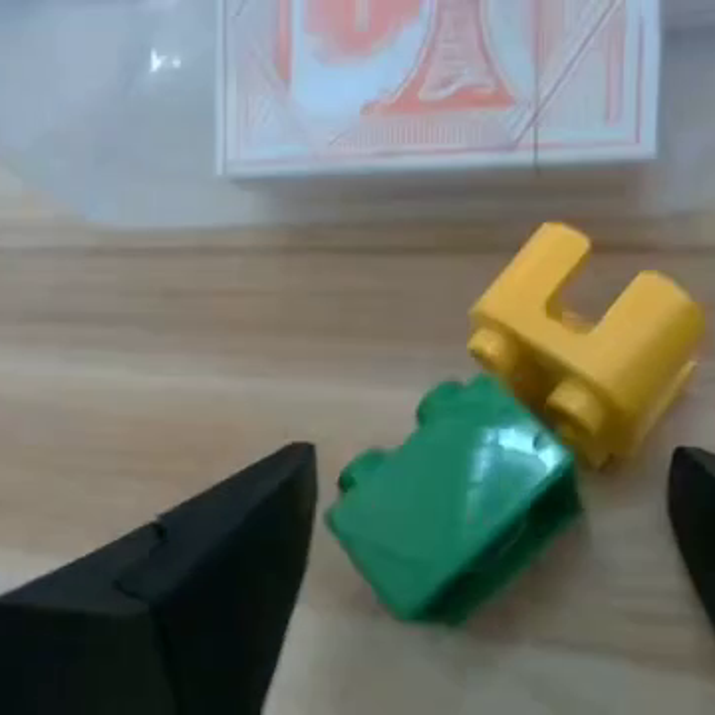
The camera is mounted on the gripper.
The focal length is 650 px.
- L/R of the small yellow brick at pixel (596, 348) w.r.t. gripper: right
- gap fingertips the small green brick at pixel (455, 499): 0.022 m
